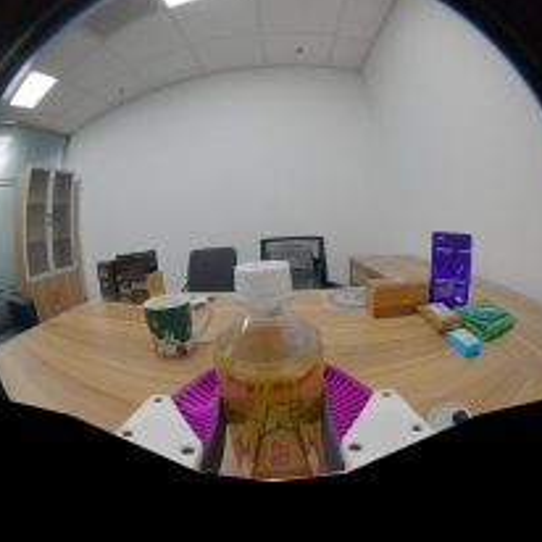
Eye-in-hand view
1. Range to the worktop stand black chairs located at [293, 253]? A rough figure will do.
I'd estimate 136 cm.
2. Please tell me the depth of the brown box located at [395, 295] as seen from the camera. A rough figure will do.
Its depth is about 47 cm.
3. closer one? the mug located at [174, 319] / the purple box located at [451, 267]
It looks like the mug is nearer.
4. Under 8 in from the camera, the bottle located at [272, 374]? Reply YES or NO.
YES.
